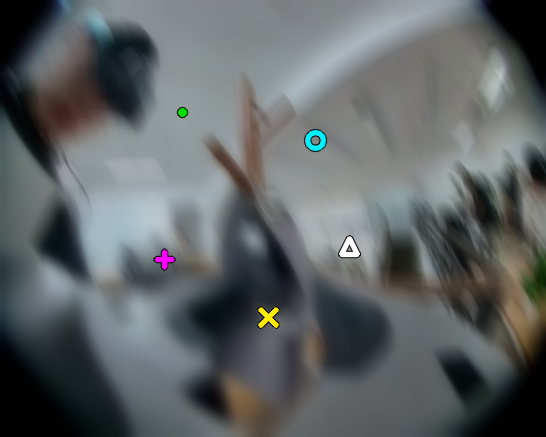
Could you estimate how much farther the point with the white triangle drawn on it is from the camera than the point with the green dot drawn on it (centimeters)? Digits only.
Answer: 324
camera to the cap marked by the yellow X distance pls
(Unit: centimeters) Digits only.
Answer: 17
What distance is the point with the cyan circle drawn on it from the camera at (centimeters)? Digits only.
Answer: 318
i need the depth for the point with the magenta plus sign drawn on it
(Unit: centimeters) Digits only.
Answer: 21
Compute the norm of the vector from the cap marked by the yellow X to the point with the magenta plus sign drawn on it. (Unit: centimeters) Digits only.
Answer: 22
